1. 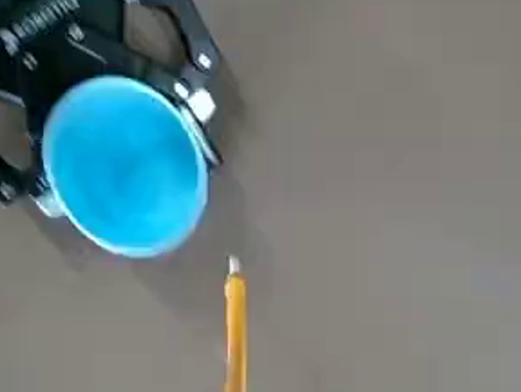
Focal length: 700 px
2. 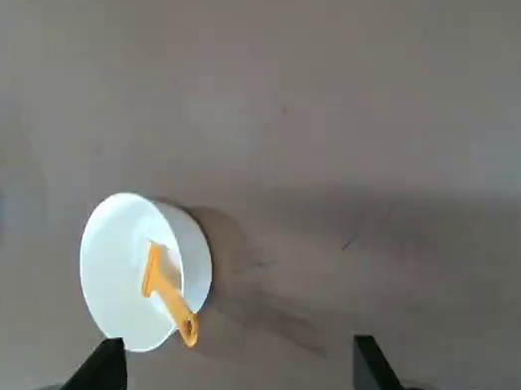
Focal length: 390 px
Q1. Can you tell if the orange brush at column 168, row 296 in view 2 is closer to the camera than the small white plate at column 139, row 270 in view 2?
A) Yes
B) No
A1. A)

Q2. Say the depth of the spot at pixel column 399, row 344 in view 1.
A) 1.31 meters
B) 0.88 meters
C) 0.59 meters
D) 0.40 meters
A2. D)

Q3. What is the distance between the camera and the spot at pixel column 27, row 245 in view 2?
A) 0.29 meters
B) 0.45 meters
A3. B)

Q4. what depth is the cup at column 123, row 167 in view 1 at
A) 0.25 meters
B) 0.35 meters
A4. B)

